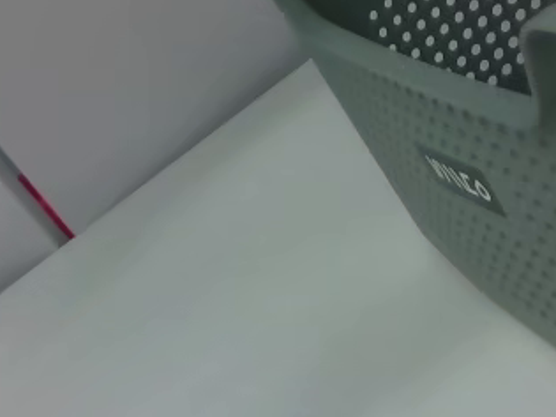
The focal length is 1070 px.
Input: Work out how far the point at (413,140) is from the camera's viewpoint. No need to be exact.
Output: About 418 mm from the camera.
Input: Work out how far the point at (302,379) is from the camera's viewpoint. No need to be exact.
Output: About 526 mm from the camera.
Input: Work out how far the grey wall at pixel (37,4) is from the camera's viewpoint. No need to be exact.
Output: About 777 mm from the camera.
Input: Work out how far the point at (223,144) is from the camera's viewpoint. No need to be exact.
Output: About 804 mm from the camera.
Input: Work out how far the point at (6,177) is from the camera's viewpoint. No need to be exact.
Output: About 820 mm from the camera.
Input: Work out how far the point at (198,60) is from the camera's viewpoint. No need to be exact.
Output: About 830 mm from the camera.
